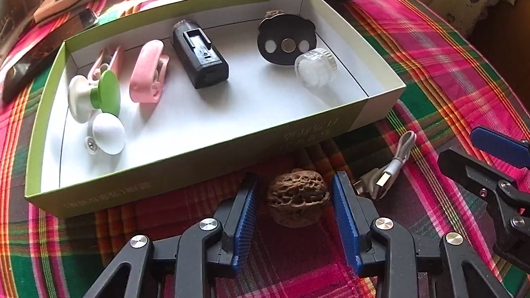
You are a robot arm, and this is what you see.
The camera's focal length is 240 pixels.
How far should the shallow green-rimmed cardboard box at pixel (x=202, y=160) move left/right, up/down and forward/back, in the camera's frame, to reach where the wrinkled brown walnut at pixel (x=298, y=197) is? 4.4 centimetres right, 1.6 centimetres down and 0.0 centimetres forward
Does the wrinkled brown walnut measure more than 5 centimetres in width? no
